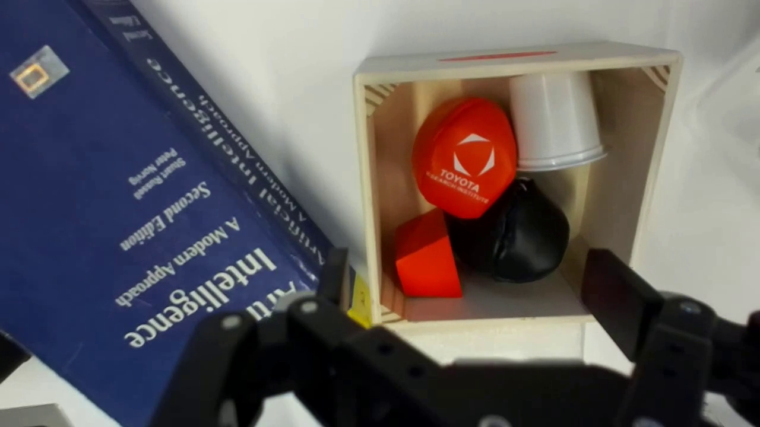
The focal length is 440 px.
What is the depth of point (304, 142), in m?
0.252
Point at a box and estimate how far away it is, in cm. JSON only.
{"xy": [600, 190], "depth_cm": 24.3}
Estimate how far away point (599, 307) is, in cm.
14.7
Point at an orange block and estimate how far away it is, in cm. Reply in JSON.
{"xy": [426, 267], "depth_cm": 23.6}
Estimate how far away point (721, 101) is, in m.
0.238
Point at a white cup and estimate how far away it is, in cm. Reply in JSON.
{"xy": [555, 122], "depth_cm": 20.6}
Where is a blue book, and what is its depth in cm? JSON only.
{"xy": [149, 244], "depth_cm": 22.9}
